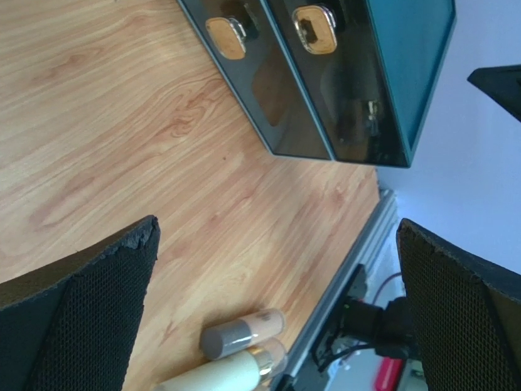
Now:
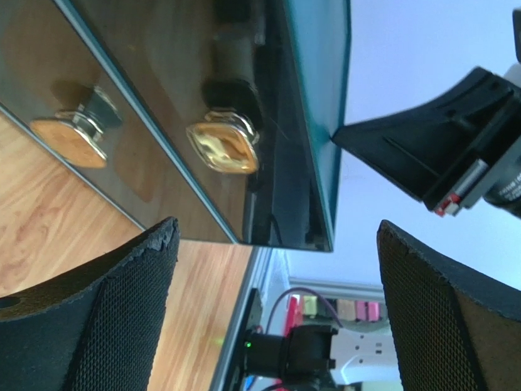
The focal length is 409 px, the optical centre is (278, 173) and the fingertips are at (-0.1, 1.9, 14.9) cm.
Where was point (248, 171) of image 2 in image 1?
[329, 52]
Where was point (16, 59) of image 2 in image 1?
out of view
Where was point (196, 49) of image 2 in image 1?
out of view
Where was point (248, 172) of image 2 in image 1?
[330, 54]
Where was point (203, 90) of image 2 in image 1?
out of view
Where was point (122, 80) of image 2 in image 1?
out of view
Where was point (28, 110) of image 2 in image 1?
[206, 19]
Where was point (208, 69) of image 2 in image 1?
out of view
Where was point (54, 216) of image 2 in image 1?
[209, 104]
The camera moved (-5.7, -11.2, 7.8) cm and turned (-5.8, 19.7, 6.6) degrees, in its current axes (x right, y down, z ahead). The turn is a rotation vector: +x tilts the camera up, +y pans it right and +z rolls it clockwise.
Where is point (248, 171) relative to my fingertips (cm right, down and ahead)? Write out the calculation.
In image 1: (329, 52)
Lens distortion: small
Without the rotation = (329, 52) rotated by (5.8, -19.7, -6.6) degrees = (168, 5)
Disparity in y = 5 - 171 = -166 px
Pixels from centre = 5 - 173 = -168 px
Depth = (focal length * move down - pixels from centre * move ahead) / disparity = (409 * (-11.2) - (-168) * 7.8) / (-166) = (-4580.8 - (-1310.4)) / (-166) = -3270.4 / (-166) = 19.7 cm
Right of the camera = (x - centre x) * depth / focal length = (248 - 278) * 19.7 / 409 = -1.4 cm
Down from the camera = (y - centre y) * depth / focal length = (171 - 173) * 19.7 / 409 = -0.1 cm
Offset = (right, down, depth) - fingertips = (-1.4, -0.1, 19.7) - (-0.1, 1.9, 14.9) = (-1.3, -2.0, 4.8) cm
Between the fingers? no
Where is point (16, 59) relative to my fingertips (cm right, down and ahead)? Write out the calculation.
In image 1: out of view, so can't triangulate
Depth ~ 16.5 cm
Right of the camera ~ -10.7 cm
Down from the camera ~ -4.7 cm
Offset = (right, down, depth) - fingertips = (-10.7, -4.7, 16.5) - (-0.1, 1.9, 14.9) = (-10.6, -6.6, 1.6) cm
Between the fingers? no
